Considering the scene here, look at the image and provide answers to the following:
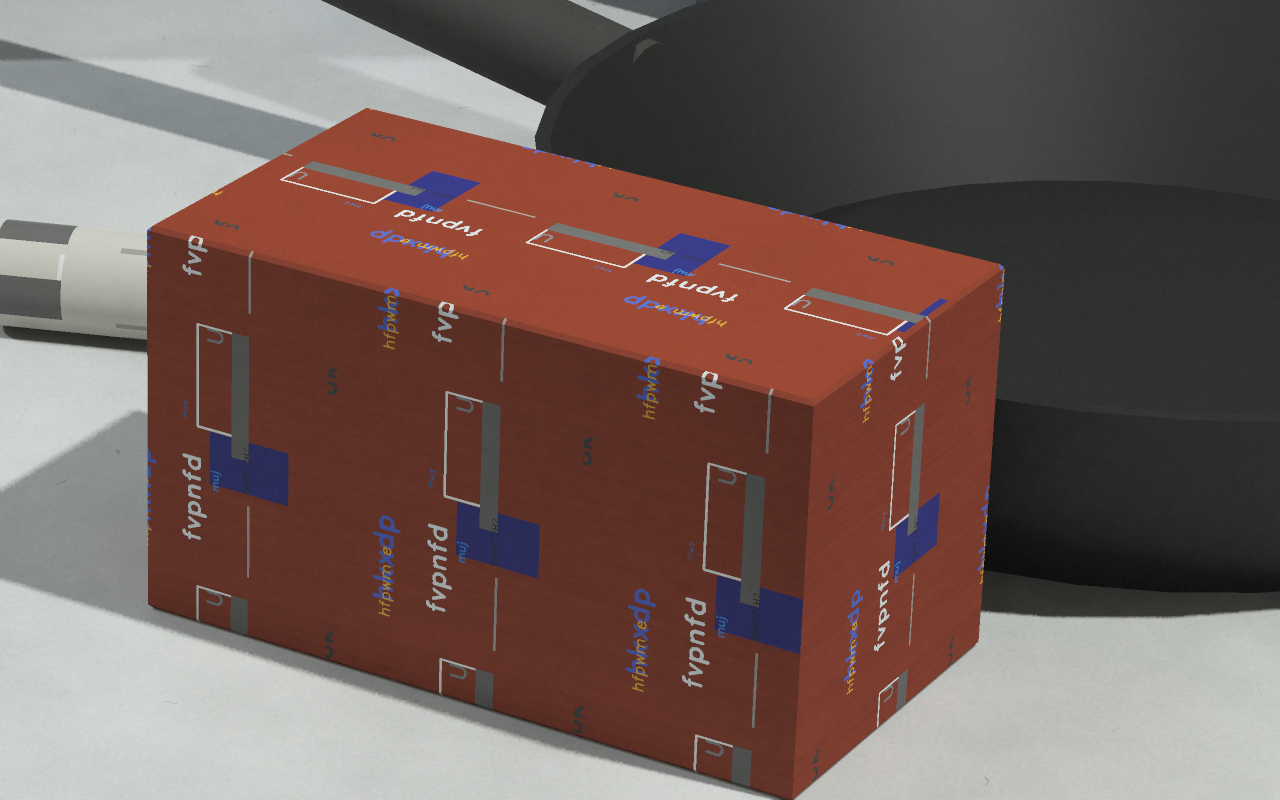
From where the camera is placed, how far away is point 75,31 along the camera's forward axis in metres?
1.19

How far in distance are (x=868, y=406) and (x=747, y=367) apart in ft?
0.07

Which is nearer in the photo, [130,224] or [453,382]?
[453,382]

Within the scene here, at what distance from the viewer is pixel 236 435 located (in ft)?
2.96

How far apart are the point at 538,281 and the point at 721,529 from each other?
5.6cm

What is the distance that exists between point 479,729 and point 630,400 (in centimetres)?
6.9

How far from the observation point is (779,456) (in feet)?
2.78

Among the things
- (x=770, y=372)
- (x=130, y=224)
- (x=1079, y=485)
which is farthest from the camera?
(x=130, y=224)

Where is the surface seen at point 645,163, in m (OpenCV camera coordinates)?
(0.001, -0.048, 1.059)

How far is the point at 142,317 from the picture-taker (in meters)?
1.02

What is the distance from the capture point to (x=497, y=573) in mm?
884

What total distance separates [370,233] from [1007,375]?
17.4 centimetres

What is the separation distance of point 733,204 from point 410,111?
9.74 inches

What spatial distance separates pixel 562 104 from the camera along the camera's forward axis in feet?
3.39

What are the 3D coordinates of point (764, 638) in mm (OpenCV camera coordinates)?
(20, 39, 861)

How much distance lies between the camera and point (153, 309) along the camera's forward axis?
0.90 m

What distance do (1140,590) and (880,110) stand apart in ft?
0.63

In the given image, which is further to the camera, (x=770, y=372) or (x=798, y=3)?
(x=798, y=3)

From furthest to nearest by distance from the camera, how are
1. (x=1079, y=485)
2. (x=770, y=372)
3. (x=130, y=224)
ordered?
(x=130, y=224) → (x=1079, y=485) → (x=770, y=372)

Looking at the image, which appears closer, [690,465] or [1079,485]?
[690,465]

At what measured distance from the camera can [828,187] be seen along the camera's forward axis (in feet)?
3.61

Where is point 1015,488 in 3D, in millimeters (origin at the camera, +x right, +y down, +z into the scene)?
(67, 16, 931)

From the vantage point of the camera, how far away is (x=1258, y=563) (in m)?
0.94
